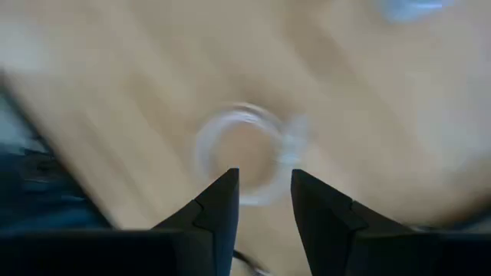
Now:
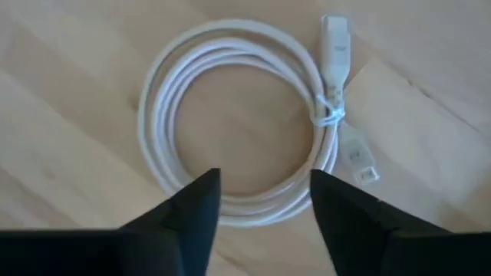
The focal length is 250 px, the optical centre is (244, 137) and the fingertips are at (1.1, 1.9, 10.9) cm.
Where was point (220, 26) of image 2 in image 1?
[241, 105]
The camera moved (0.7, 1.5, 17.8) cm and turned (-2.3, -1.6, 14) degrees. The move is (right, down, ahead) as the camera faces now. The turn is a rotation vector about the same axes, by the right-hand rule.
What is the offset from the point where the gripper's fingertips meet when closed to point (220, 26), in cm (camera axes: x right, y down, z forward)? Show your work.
In image 1: (241, 105)
Lens distortion: small
Corrected for the turn = (241, 105) rotated by (2.3, 1.6, -14) degrees = (239, 96)
Parallax in y = 96 - 26 = 70 px
Pixels from centre = 96 - 137 = -41 px
Depth = (focal length * move down - pixels from centre * move ahead) / parallax = (250 * 1.5 - (-41) * 17.8) / 70 = (375 - (-729.8)) / 70 = 1104.8 / 70 = 15.8 cm
Right of the camera = (x - centre x) * depth / focal length = (220 - 244) * 15.8 / 250 = -1.5 cm
Down from the camera = (y - centre y) * depth / focal length = (26 - 137) * 15.8 / 250 = -7.0 cm
From the fingertips = (right, down, depth) - fingertips = (-1.5, -7.0, 15.8) - (1.1, 1.9, 10.9) = (-2.6, -8.9, 4.9) cm
Would the fingertips close on that exact spot? no
